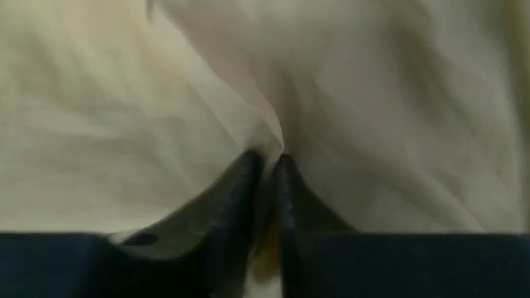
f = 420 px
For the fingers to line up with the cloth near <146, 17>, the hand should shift 0.04 m to the left.
